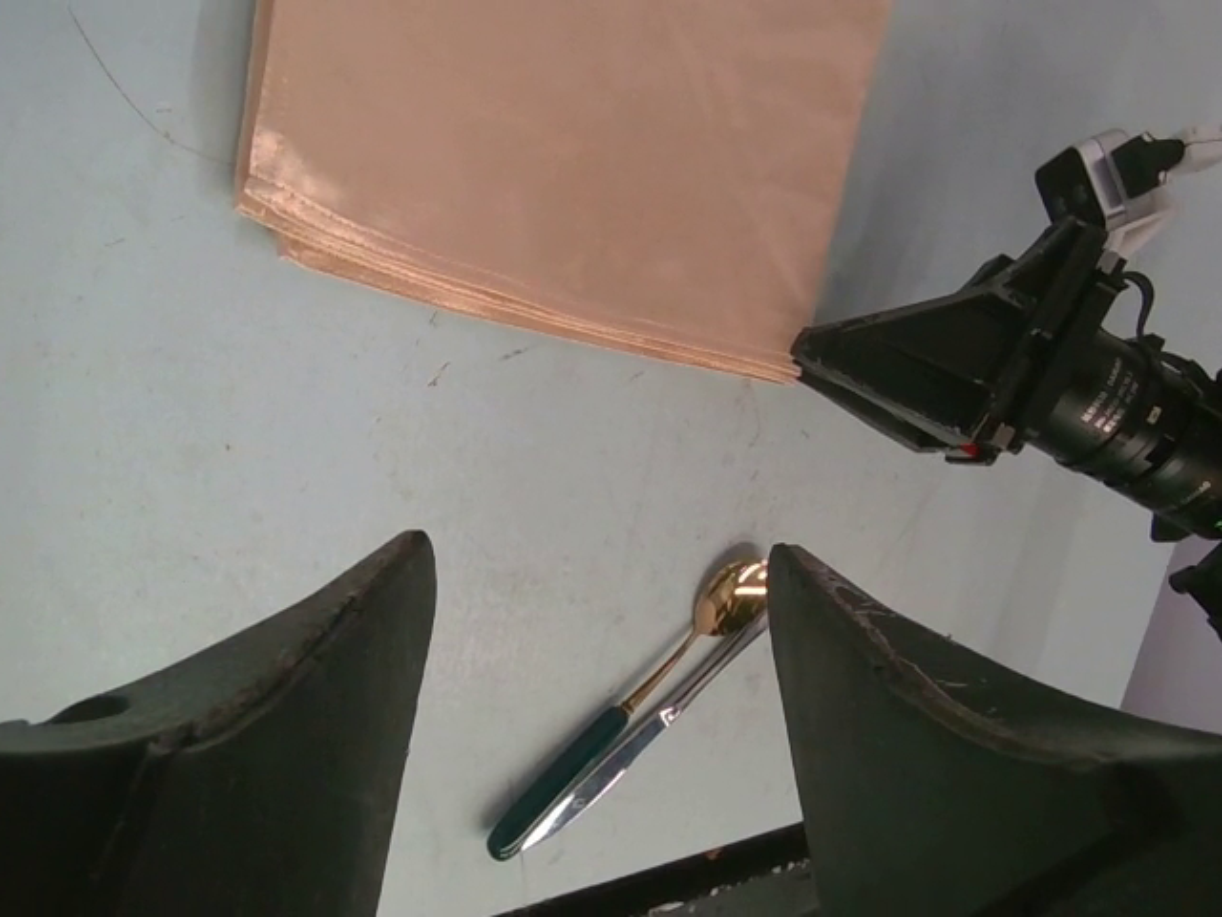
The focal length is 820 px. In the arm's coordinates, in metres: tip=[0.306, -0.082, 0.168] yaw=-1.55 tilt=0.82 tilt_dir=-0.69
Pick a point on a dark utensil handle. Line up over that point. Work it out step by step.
Dark utensil handle: pixel (587, 746)
Going straight down, the gripper lands at: (329, 405)
Gap right in the picture ≈ 0.100 m
Gap up in the picture ≈ -0.175 m
Picture right, in the arm's axes = (cos(yaw), sin(yaw)) = (cos(-1.55), sin(-1.55)) = (0.021, -1.000)
Picture up, in the arm's axes = (-sin(yaw), cos(yaw)) = (1.000, 0.021)
Move = gap right × picture right + gap up × picture up = 0.100 × (0.021, -1.000) + (-0.175) × (1.000, 0.021) = (-0.173, -0.104) m
New position = tip + move = (0.306, -0.082) + (-0.173, -0.104) = (0.133, -0.186) m
Length of the move = √((-0.173)² + (-0.104)²) = 0.202 m
Already lined up (within 0.02 m)? 0.202 ≥ 0.02, so no
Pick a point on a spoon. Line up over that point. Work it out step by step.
Spoon: pixel (728, 610)
Going straight down, the gripper lands at: (329, 405)
Gap right in the picture ≈ 0.183 m
Gap up in the picture ≈ -0.129 m
Picture right, in the arm's axes = (cos(yaw), sin(yaw)) = (cos(-1.55), sin(-1.55)) = (0.021, -1.000)
Picture up, in the arm's axes = (-sin(yaw), cos(yaw)) = (1.000, 0.021)
Move = gap right × picture right + gap up × picture up = 0.183 × (0.021, -1.000) + (-0.129) × (1.000, 0.021) = (-0.125, -0.186) m
New position = tip + move = (0.306, -0.082) + (-0.125, -0.186) = (0.181, -0.268) m
Length of the move = √((-0.125)² + (-0.186)²) = 0.224 m
Already lined up (within 0.02 m)? 0.224 ≥ 0.02, so no
